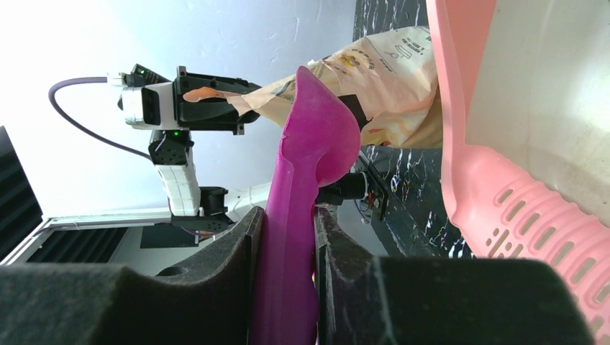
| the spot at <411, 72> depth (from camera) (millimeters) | 273 |
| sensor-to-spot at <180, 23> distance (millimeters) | 780 |
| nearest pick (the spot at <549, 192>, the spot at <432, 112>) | spot at <549, 192> |
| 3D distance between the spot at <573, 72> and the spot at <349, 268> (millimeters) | 264 |
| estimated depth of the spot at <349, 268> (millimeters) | 74 |
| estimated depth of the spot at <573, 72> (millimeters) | 230 |
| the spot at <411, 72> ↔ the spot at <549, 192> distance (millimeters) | 144 |
